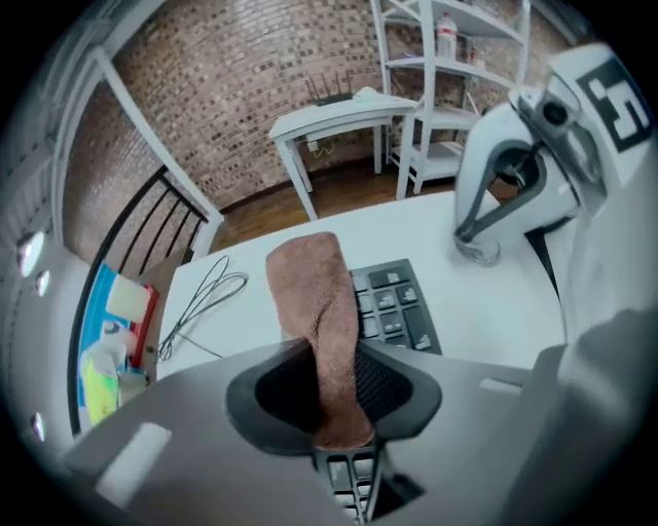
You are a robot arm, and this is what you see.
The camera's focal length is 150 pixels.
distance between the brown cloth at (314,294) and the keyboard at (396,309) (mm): 69
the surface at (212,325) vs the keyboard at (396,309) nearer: keyboard at (396,309)
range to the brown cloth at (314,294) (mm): 102
